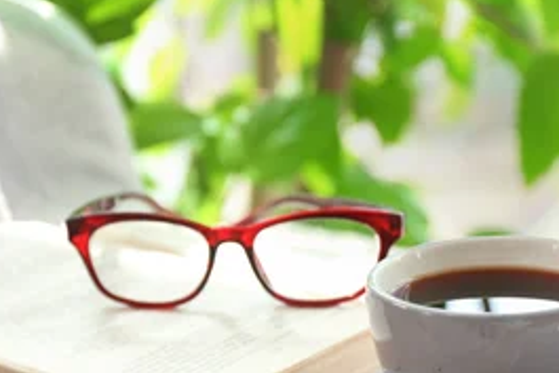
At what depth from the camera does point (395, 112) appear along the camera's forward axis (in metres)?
1.32

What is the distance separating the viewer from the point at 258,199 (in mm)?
1413

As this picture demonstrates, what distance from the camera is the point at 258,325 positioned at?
0.69 m

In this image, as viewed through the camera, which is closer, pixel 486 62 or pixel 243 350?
pixel 243 350

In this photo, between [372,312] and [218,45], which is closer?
[372,312]

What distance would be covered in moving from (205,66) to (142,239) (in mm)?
992

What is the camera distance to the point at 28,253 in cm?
79

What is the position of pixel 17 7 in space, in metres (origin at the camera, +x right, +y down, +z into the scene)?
(-0.19, -0.13, 1.01)

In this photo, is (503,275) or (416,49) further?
(416,49)

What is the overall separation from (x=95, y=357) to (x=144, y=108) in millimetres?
603

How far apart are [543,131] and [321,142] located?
21 centimetres

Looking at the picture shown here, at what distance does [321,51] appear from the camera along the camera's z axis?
1.29 m

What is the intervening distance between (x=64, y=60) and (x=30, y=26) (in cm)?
3

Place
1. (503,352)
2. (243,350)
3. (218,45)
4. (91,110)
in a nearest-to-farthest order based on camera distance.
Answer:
(503,352)
(243,350)
(91,110)
(218,45)

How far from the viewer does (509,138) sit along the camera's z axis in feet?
6.90

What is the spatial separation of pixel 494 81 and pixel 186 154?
703mm

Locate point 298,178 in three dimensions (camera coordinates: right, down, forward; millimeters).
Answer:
(19, -8, 1344)

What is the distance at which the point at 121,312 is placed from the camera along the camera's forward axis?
2.35ft

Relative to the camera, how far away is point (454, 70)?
4.48 feet

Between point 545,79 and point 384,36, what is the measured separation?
0.28 metres

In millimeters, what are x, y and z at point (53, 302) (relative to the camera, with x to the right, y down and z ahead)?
(-123, 63, 734)

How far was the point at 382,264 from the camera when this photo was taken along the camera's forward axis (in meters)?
0.61

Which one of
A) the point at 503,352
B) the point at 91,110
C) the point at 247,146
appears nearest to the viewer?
the point at 503,352
